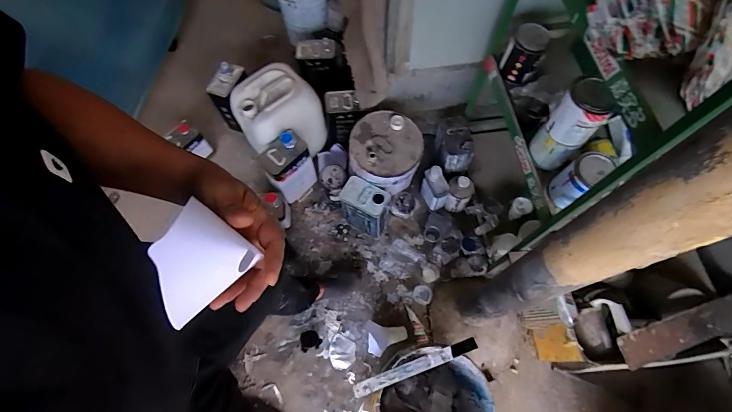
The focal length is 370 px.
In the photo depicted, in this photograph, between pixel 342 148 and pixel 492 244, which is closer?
pixel 492 244

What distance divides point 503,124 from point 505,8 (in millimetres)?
546

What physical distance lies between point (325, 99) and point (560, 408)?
141.2 centimetres

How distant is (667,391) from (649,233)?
1239 mm

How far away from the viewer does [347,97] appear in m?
1.425

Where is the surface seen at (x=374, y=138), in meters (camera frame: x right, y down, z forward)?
(0.029, -0.236, 1.293)

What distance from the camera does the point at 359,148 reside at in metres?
1.276

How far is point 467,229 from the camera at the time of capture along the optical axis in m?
1.487

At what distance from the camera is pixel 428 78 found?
4.434 feet

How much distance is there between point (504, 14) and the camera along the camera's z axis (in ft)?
3.730

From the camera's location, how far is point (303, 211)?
5.021ft

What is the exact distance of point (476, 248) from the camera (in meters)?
1.413

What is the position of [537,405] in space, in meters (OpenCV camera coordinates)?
(0.600, 0.699, 1.284)

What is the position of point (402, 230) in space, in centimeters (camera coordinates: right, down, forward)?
(15.4, 10.2, 153.9)

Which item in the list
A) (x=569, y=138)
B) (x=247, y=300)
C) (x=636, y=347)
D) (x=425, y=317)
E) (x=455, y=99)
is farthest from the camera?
(x=455, y=99)

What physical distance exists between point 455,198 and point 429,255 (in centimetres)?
24.3

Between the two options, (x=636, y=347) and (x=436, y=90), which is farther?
(x=436, y=90)

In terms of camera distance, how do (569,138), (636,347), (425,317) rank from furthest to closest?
(425,317) → (636,347) → (569,138)

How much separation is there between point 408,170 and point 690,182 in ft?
2.952

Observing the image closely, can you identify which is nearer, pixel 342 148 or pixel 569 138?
pixel 569 138

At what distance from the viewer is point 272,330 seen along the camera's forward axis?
4.438 feet

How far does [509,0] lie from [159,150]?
1.071 meters

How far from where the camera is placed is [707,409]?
1.205m
